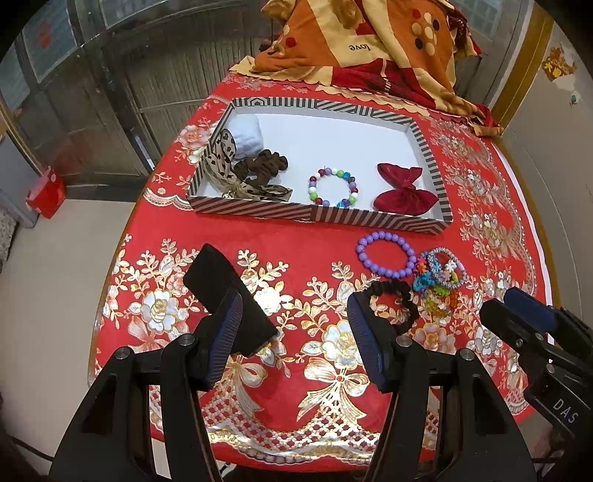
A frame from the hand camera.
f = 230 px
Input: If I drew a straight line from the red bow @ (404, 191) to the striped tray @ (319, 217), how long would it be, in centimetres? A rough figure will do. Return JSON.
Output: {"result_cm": 13}
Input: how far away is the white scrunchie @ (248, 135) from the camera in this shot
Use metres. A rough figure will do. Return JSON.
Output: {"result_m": 0.29}
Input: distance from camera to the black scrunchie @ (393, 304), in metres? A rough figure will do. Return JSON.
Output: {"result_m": 0.23}
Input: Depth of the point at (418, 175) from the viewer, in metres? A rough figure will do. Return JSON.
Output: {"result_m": 0.28}
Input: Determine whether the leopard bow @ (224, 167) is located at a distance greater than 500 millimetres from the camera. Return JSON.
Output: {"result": false}
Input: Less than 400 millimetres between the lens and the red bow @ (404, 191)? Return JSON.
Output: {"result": true}
